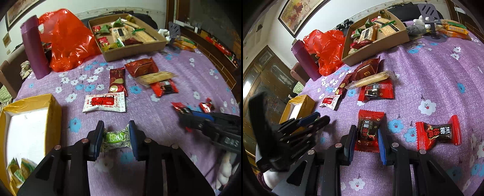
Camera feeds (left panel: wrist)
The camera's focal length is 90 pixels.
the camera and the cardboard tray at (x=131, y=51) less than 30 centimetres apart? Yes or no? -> Yes.
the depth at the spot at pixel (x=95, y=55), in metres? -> 0.265
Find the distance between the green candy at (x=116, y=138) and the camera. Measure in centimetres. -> 10.5
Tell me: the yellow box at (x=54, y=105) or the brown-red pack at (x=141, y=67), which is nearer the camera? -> yellow box
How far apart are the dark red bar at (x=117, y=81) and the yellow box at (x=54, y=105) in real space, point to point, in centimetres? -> 12.7
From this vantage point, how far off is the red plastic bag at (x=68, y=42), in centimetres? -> 20.7
